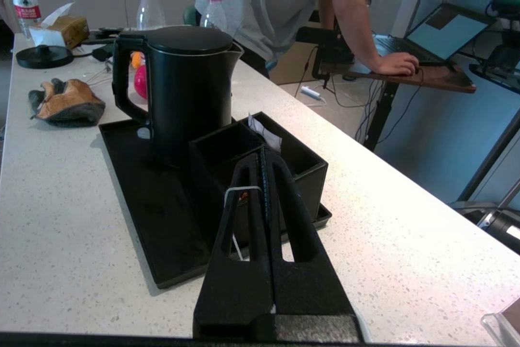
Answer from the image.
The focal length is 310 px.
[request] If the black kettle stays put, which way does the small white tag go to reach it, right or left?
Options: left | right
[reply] left
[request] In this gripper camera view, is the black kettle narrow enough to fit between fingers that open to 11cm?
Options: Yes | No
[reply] No
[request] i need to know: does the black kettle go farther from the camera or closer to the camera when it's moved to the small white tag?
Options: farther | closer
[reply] farther
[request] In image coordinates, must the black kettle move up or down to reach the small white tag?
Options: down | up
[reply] down
